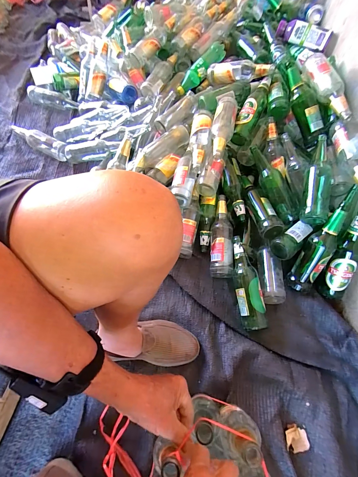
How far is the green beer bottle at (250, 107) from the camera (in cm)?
79.5
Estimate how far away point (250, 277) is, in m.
0.653
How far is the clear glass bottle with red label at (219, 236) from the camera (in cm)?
75.7
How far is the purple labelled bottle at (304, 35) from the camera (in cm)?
85.9
